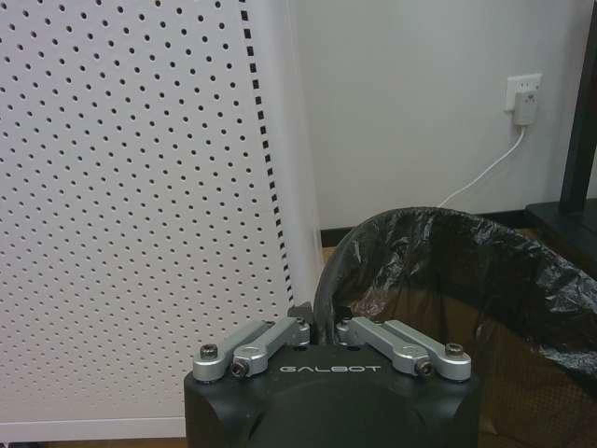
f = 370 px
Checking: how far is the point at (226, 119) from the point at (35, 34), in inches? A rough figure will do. 7 inches
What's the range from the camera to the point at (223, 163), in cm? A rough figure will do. 36 centimetres
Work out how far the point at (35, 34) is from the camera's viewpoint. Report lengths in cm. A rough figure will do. 32 centimetres
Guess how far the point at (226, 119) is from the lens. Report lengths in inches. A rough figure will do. 13 inches
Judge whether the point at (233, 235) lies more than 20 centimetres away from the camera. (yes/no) Yes
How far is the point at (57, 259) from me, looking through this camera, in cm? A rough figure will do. 41 centimetres
